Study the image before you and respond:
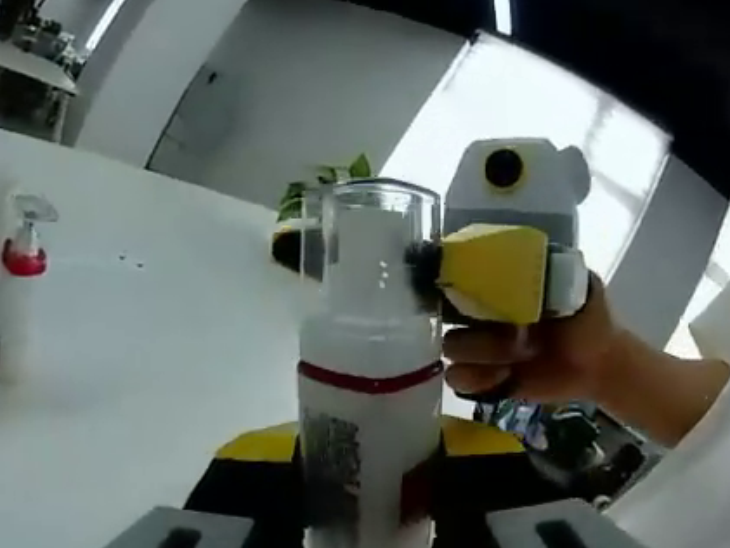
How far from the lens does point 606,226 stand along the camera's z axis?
6.782ft

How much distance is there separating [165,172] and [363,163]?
112.71 inches

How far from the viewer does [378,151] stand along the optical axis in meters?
2.520

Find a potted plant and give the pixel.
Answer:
(293,198)

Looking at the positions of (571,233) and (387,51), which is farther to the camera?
(387,51)

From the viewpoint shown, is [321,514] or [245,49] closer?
[321,514]

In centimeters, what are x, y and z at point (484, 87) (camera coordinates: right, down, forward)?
(87.3, -133.9, 230.7)

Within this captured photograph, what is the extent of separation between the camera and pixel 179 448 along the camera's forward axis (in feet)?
0.957

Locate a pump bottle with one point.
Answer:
[21, 306]

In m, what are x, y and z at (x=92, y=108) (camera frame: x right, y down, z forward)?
(-1.839, -1.086, 1.769)

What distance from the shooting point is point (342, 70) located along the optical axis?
8.523 ft

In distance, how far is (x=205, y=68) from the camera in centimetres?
297.2

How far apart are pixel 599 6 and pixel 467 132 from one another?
53.19 inches

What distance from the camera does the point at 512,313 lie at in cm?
8.6

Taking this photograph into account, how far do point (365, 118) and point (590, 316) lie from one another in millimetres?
2647

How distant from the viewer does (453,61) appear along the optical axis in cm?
235.3

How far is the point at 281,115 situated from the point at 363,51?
85.2 centimetres

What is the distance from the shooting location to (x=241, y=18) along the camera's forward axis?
9.492ft

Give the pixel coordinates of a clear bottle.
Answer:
[365,415]

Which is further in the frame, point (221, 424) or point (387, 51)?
point (387, 51)
